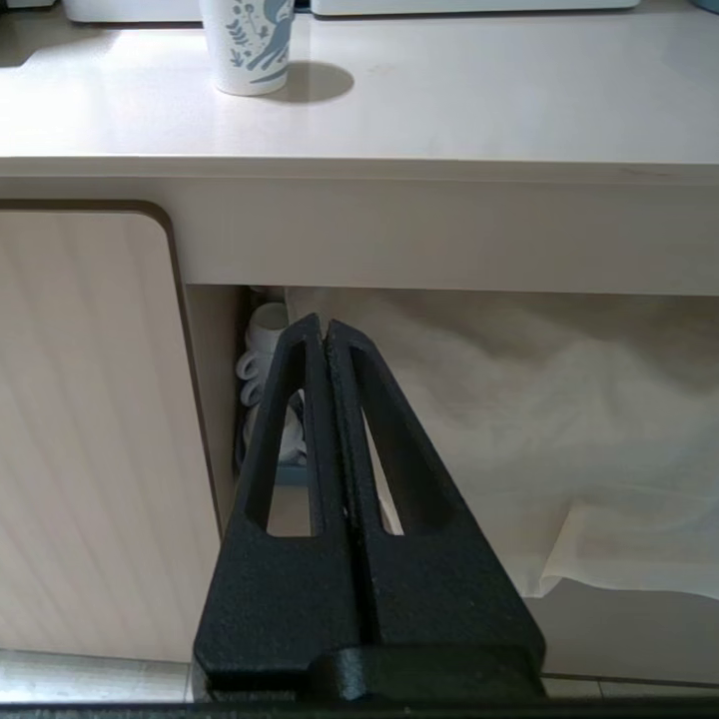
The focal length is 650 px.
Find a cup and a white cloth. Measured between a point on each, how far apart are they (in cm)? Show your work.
Cup: at (255, 58), depth: about 44.1 cm
White cloth: at (668, 430), depth: about 68.8 cm
Gap across the image: about 51.7 cm
Depth gap = 68.8 - 44.1 = 24.7 cm
Distance = sqrt(gap across the image^2 + depth gap^2) = sqrt(51.7^2 + 24.7^2) = 57.3 cm
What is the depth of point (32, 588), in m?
0.86
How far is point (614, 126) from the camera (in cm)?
41.6
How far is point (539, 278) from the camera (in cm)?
45.7
